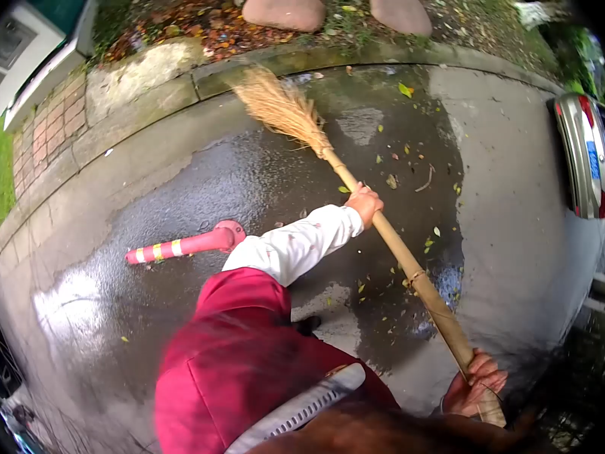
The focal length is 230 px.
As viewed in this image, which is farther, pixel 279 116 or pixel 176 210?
pixel 176 210

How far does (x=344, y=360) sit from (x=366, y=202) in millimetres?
321

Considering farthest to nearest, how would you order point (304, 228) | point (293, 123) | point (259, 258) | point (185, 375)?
point (293, 123) > point (304, 228) > point (259, 258) > point (185, 375)

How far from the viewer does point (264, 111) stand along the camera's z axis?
1.109 meters

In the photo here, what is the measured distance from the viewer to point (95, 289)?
3.809ft

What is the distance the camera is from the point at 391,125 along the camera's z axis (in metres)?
1.314

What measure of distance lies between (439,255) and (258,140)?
4.633 feet

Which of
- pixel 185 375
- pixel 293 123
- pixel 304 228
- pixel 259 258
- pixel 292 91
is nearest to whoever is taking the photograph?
pixel 185 375

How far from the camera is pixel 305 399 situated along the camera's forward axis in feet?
0.508

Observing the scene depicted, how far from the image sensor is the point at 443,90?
134.6 cm

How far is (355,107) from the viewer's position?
4.137 feet

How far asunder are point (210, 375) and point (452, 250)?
1.772 m

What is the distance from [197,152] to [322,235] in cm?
105.7

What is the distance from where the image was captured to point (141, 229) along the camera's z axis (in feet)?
3.802

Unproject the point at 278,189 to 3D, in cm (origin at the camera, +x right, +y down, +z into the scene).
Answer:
(-13.0, -20.2, 123.5)

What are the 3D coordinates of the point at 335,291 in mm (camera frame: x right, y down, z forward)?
(193, 379, 1327)

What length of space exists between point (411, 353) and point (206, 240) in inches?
66.46

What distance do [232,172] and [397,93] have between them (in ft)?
3.885

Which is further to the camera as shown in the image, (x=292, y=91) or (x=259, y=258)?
(x=292, y=91)

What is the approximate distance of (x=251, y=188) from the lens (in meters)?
1.217

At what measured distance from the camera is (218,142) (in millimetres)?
1169

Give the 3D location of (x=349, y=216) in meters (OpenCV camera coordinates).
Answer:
(0.097, -0.021, 0.471)

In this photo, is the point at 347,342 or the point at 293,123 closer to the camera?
the point at 293,123
